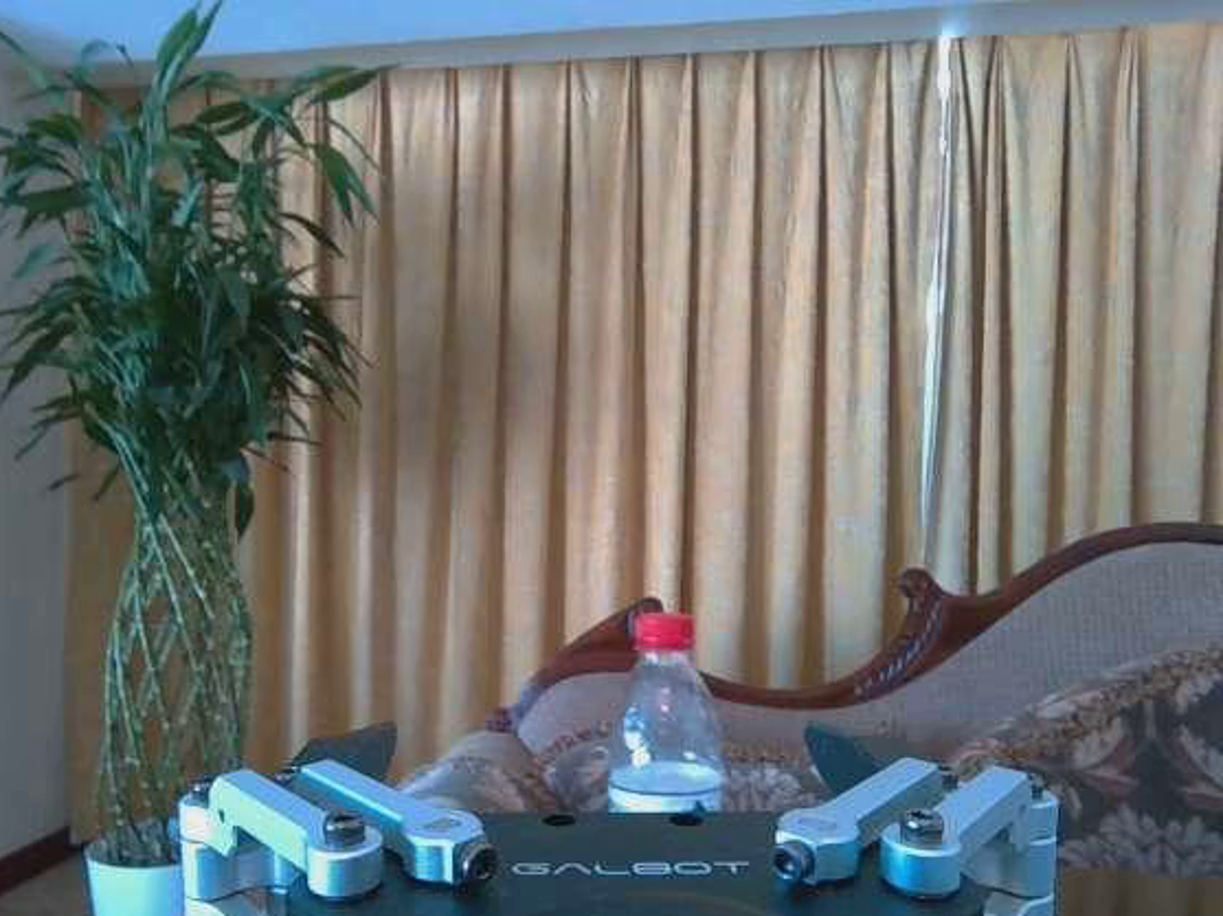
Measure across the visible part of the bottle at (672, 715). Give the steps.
Real size ≈ 5.2 cm
Endpoints: (624, 715), (716, 715)
Apparent size = 716 - 624 = 92 px
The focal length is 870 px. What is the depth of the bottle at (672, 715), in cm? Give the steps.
Depth = focal length * real size / apparent size = 870 * 5.2 / 92 = 49.2 cm
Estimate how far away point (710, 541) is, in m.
2.384
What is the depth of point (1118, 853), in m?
1.413
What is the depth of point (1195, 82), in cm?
223.0
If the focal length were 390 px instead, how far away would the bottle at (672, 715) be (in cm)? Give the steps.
Depth = focal length * real size / apparent size = 390 * 5.2 / 92 = 22.0 cm
